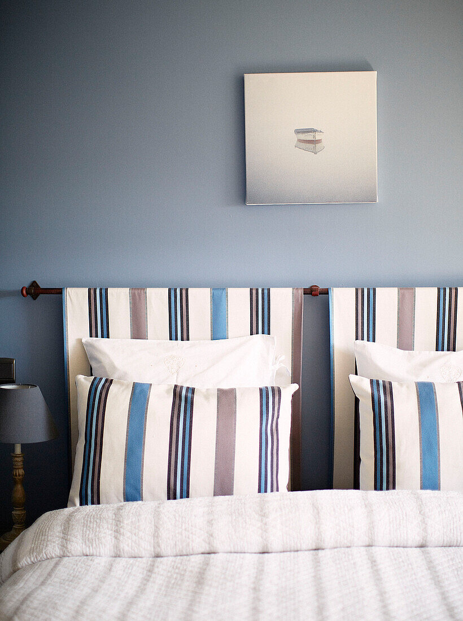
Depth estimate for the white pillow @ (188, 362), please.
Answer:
1.69 m
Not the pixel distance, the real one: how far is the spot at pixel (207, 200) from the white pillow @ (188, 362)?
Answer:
0.49 m
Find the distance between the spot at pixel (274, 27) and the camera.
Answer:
1.80 m
